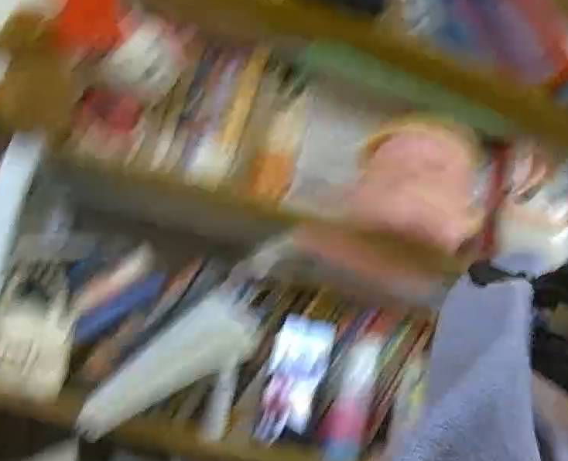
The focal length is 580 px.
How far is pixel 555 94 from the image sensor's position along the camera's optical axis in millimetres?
657

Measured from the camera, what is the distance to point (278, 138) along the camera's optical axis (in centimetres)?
71.4

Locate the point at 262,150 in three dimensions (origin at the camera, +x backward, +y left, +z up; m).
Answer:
(-0.709, 0.028, 0.098)

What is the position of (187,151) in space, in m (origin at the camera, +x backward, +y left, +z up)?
(-0.694, 0.118, 0.097)

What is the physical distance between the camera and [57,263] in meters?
0.637

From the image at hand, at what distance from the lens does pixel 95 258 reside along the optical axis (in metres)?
0.649

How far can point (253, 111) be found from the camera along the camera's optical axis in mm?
719

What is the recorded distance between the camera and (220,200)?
2.126 feet

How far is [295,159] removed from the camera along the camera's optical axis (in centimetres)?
71.0

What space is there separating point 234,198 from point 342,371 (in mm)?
240

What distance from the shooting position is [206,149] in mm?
697

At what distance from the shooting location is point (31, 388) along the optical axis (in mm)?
609

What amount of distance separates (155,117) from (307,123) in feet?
0.630

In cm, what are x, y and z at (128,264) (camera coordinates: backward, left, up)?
(-65.5, 18.0, -3.3)

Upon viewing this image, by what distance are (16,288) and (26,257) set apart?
37mm
